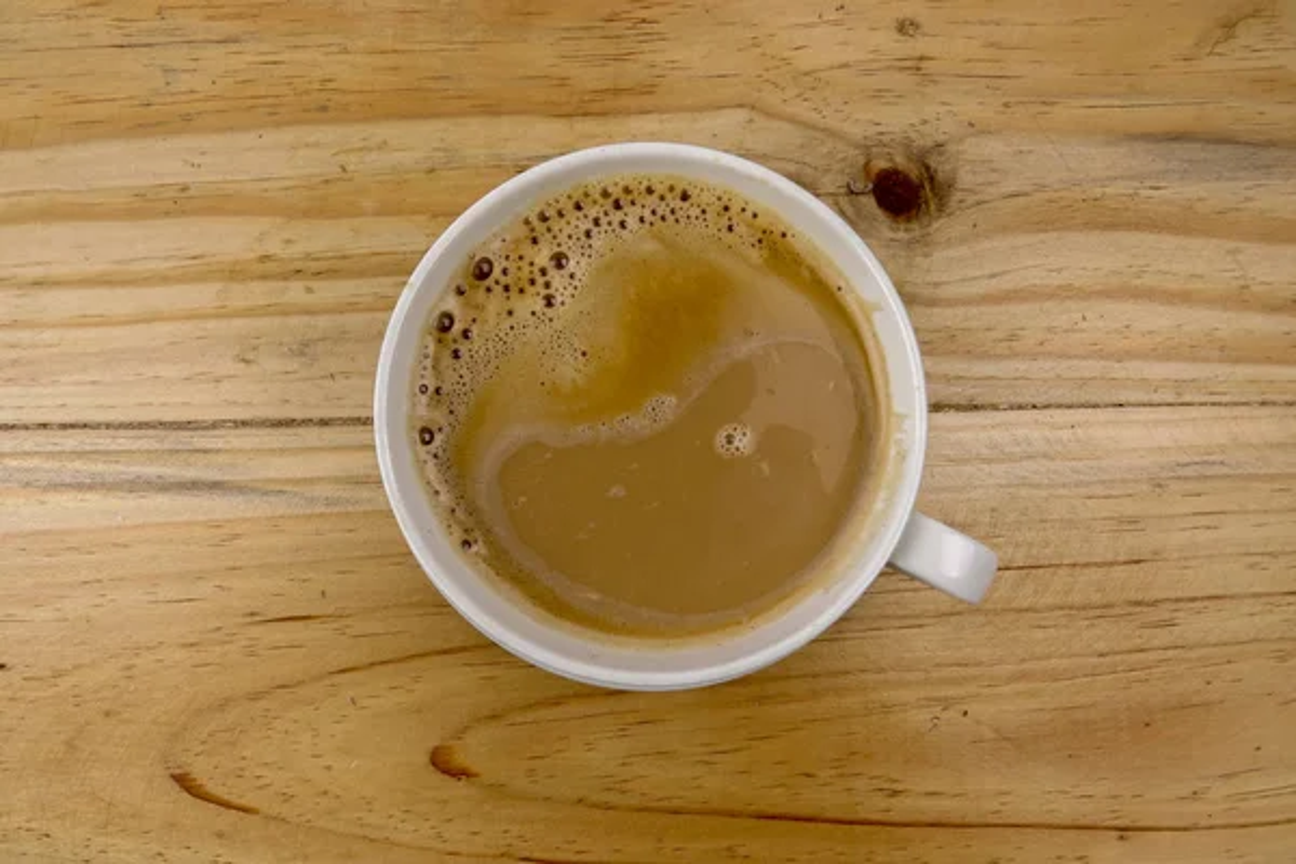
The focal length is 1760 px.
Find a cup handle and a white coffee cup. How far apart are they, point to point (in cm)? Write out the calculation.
Cup handle: at (945, 558), depth ≈ 29.9 cm
White coffee cup: at (720, 649), depth ≈ 31.0 cm
Difference in the image plane ≈ 4.1 cm
Depth difference = 31.0 - 29.9 = 1.1 cm
Distance = sqrt(difference in the image plane^2 + depth difference^2) = sqrt(4.1^2 + 1.1^2) = 4.2 cm
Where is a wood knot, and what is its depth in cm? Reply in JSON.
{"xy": [908, 186], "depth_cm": 34.1}
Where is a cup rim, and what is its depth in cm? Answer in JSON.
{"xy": [586, 666], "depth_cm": 30.2}
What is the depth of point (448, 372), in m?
0.32
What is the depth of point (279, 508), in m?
0.33
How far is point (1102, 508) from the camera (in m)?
0.34
